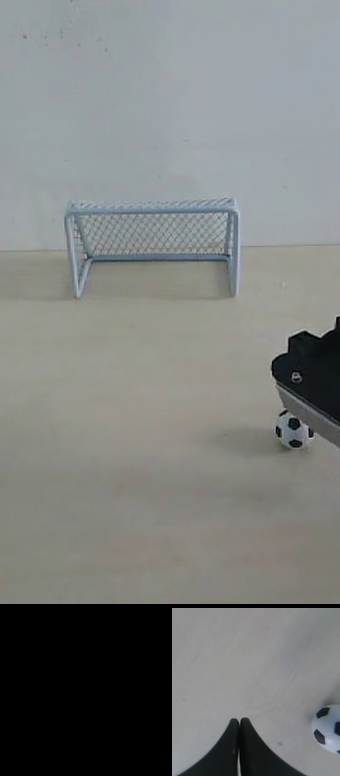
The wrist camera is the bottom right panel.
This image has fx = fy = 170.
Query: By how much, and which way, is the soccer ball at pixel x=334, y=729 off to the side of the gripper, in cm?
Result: 6.3 centimeters to the right
